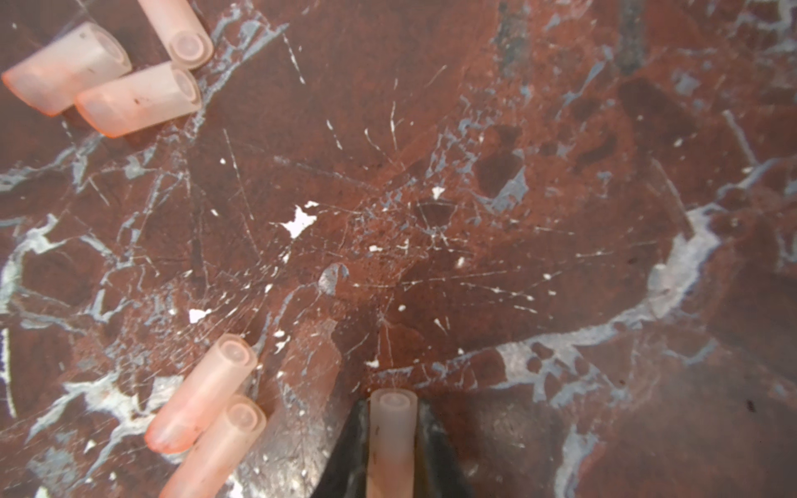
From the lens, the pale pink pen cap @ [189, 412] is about 9 cm away.
